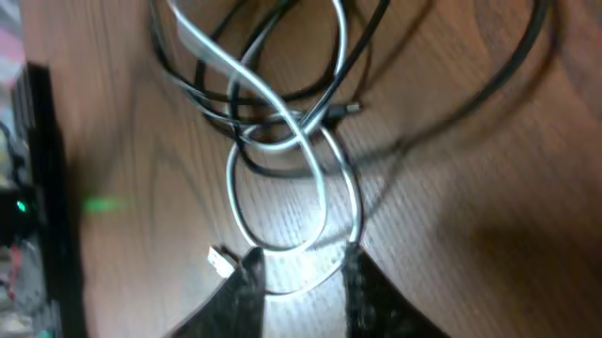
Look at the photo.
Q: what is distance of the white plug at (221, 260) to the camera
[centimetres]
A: about 20.3 cm
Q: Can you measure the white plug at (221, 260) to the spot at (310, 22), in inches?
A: about 6.4 in
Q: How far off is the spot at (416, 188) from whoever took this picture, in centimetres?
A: about 14.2 cm
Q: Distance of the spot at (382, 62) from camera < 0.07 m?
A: no
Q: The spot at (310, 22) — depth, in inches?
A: about 7.1 in
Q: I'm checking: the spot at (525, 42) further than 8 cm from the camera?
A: yes
